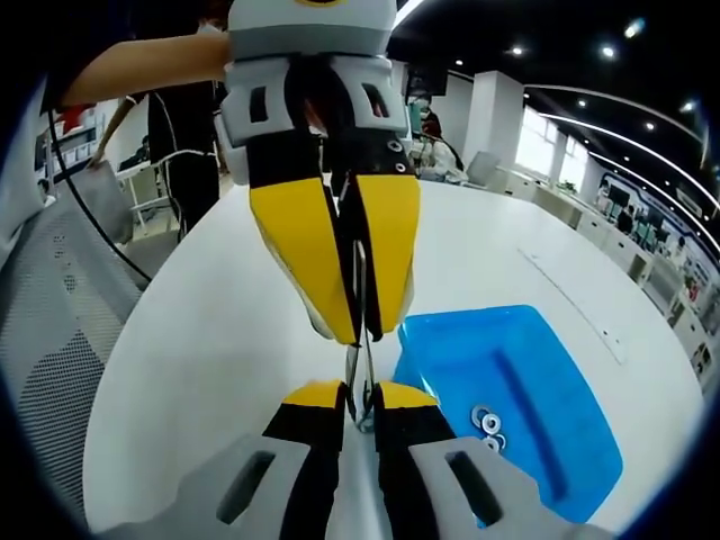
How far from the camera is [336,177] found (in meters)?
0.082

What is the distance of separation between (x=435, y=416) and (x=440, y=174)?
94.18 inches

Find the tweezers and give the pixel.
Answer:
[357,365]

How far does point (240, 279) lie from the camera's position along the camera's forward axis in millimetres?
233

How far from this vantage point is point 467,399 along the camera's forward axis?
0.144 meters

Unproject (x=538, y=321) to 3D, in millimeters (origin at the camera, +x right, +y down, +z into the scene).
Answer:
(140, 37, 149)

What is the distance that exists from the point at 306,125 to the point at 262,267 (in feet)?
0.700

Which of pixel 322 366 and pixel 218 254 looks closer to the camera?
pixel 322 366

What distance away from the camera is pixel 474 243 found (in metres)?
0.369

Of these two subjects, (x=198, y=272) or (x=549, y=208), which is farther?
(x=549, y=208)

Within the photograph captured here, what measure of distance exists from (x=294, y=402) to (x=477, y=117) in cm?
467.5

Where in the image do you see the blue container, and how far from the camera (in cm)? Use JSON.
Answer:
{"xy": [540, 360], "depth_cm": 13.9}

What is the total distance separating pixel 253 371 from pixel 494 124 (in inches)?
174.92

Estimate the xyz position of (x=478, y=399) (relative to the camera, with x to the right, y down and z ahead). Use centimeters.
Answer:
(8.6, 9.3, 14.4)

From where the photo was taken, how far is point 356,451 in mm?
114

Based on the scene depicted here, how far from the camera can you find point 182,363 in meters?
0.139

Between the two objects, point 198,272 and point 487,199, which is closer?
point 198,272

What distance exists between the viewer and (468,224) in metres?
0.444

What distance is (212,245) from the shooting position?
28.2 centimetres
